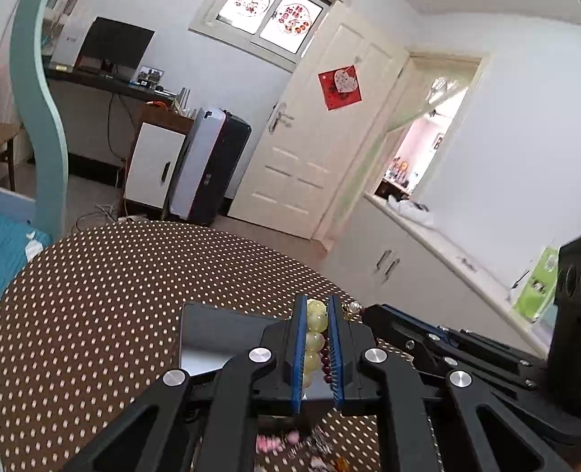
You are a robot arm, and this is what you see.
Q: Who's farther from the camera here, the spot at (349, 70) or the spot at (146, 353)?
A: the spot at (349, 70)
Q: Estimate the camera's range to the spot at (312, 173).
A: 2.30 m
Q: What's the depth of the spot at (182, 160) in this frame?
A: 1.60 m
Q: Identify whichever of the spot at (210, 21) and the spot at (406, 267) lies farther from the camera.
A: the spot at (210, 21)
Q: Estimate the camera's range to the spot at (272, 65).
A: 1.83 m
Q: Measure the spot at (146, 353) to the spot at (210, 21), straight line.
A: 2.18 m
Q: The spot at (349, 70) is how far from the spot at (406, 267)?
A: 1.67 m
